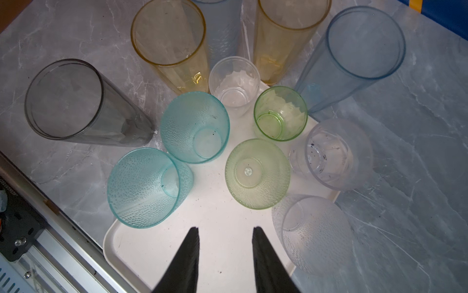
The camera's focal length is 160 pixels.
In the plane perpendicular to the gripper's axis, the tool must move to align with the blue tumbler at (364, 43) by seven inches to the right and four inches up.
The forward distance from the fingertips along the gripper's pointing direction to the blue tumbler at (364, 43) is six inches.
